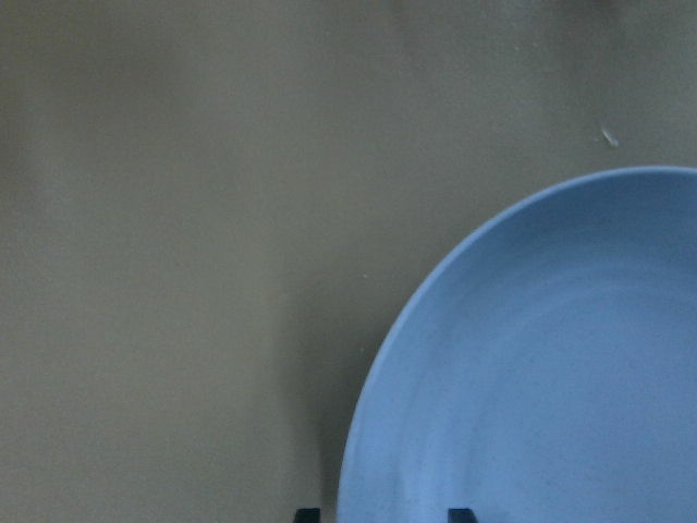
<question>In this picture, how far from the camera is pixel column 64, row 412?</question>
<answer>approximately 6.4 inches</answer>
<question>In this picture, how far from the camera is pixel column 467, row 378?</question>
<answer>approximately 6.8 inches</answer>
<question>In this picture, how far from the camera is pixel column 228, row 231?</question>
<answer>approximately 7.0 inches</answer>
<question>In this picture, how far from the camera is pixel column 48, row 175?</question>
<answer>approximately 6.9 inches</answer>
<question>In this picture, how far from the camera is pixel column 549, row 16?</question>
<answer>approximately 8.2 inches</answer>
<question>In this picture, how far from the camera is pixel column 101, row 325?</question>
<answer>approximately 6.6 inches</answer>
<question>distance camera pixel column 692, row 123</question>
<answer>approximately 8.1 inches</answer>
